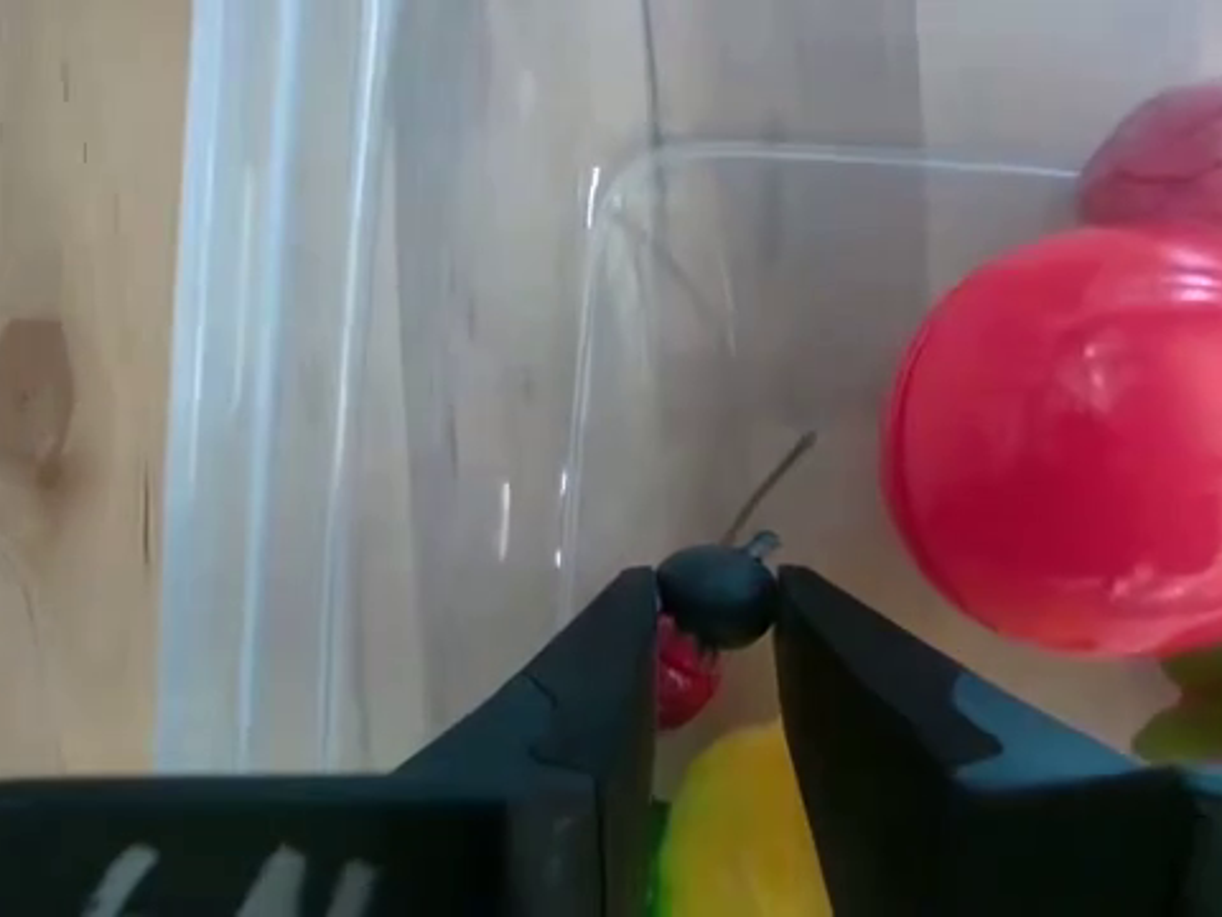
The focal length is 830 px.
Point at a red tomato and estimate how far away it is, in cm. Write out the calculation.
Pixel: (1131, 441)
Edges: (1134, 233), (1134, 653)
Size in the image = 653 - 233 = 420 px
Actual size ≈ 4.8 cm
Distance from the camera = focal length · actual size / size in the image = 830 · 4.8 / 420 = 9.5 cm
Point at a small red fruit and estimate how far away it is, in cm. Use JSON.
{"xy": [686, 666], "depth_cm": 10.8}
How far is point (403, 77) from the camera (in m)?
0.135
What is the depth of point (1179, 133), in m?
0.109
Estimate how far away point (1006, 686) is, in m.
0.134
